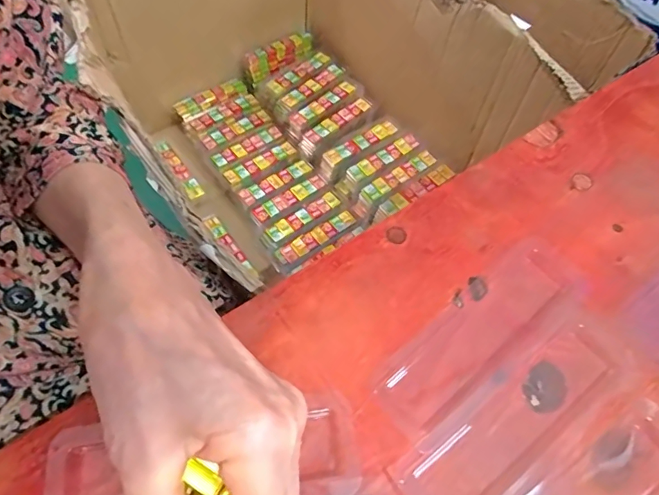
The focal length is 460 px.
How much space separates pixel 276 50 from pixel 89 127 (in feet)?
1.91

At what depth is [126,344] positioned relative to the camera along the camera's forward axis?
155 mm

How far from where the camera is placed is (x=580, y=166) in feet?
1.03

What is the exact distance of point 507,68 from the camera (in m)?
0.52

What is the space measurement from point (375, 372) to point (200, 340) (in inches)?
4.27

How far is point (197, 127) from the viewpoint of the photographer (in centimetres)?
74.1

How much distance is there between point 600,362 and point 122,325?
23.6 cm

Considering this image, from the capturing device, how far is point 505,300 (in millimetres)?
263

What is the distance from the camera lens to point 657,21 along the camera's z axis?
171.6cm

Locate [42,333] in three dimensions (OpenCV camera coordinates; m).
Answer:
(-0.162, 0.048, 0.260)

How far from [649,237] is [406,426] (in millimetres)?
197

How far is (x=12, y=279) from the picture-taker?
0.26 m

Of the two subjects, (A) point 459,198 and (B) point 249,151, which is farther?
(B) point 249,151

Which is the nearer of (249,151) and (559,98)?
(559,98)

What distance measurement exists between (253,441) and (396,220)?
17.0 cm

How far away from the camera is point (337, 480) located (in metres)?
0.21

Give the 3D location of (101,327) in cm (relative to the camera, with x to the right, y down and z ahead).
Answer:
(-7.8, 2.8, 15.8)

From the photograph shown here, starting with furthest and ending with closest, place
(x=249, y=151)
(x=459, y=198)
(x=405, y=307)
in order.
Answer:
(x=249, y=151) > (x=459, y=198) > (x=405, y=307)

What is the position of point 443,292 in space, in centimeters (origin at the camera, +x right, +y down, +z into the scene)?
(6.6, 2.6, 26.5)

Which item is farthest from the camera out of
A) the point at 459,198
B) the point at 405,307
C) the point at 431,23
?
the point at 431,23

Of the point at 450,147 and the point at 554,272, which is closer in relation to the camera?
the point at 554,272

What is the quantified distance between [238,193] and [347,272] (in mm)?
455

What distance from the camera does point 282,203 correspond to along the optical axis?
0.69 m
